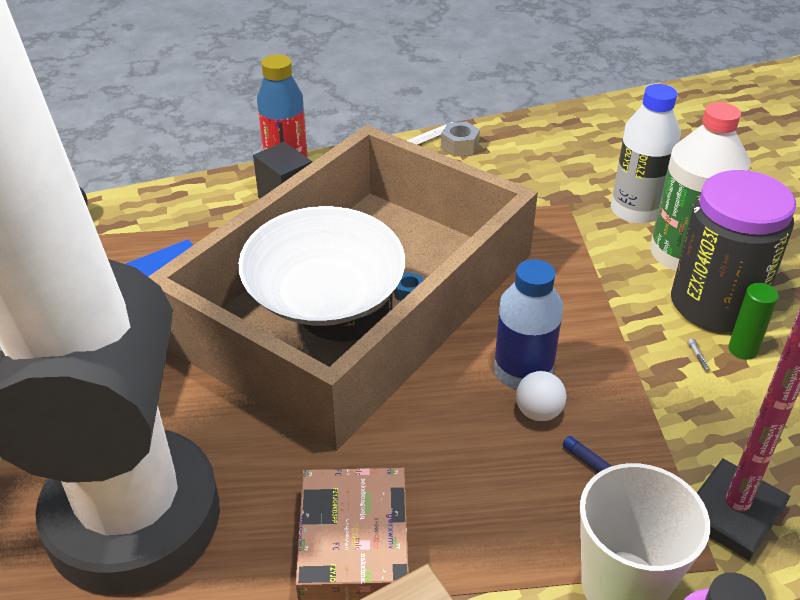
So how far is the bowl at (322, 265) from the box at (351, 532)? A rough figure will do. Say it as you would aloud.
=> Two hundred sixty-seven millimetres.
As seen in the photo, which lies farther from the camera: the nut at (460, 139) or the box at (351, 532)?
=> The nut.
Need depth of the bowl at (322, 265) from the camera. A rough figure will do. Say it as you would aloud.
=> Eight hundred eighteen millimetres.
Find the real distance, not the image one, between the nut at (460, 139) and the bottle at (281, 105). A rough figure will do. Say it as you would aloud.
=> Two hundred seven millimetres.
What's nearer the camera in this picture, the bottle at (281, 105) or the spot at (190, 8)?
=> The bottle at (281, 105).
What's the depth of the spot at (277, 405) in this frame? A rough figure will do. Say it as you would aloud.
=> Seven hundred thirty-nine millimetres.
